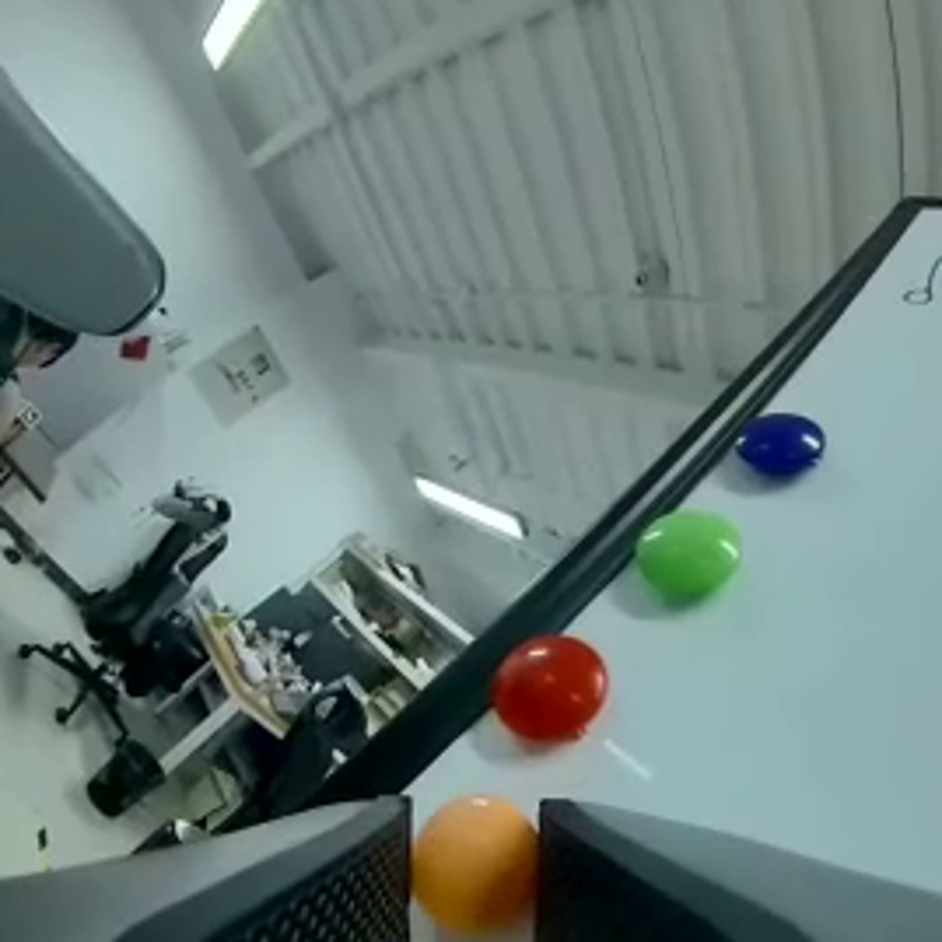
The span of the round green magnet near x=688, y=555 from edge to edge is 3 cm.
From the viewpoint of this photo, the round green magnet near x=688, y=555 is 14 cm away.
